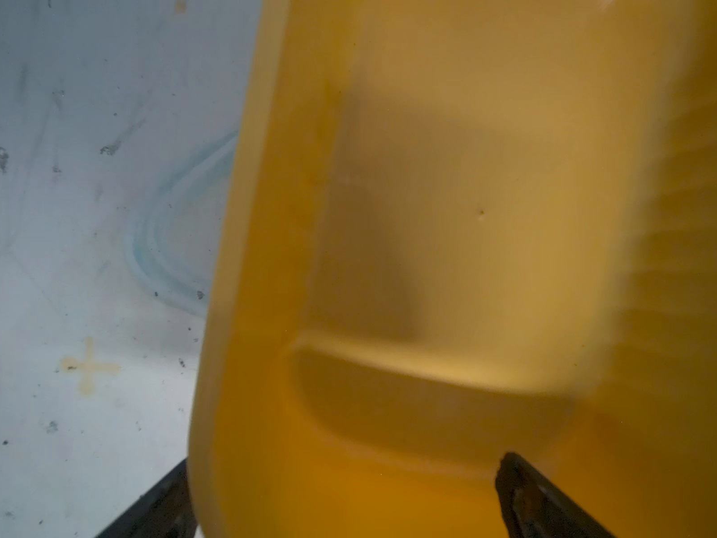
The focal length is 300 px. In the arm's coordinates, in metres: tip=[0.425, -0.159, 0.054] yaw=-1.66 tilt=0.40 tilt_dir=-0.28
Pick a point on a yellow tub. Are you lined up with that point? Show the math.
Yellow tub: pixel (505, 262)
Where the gripper would land: (339, 408)
Error right in the picture ≈ 0.073 m
Error up in the picture ≈ 0.060 m
Picture right, in the arm's axes = (cos(yaw), sin(yaw)) = (cos(-1.66), sin(-1.66)) = (-0.089, -0.996)
Picture up, in the arm's axes = (-sin(yaw), cos(yaw)) = (0.996, -0.089)
Move = error right · picture right + error up · picture up = 0.073 · (-0.089, -0.996) + 0.060 · (0.996, -0.089) = (0.053, -0.078) m
Target = tip + move = (0.425, -0.159) + (0.053, -0.078) = (0.478, -0.237) m
Length of the move = √(0.053² + (-0.078)²) = 0.094 m
Lined up (within 0.02 m)? 0.094 ≥ 0.02, so no
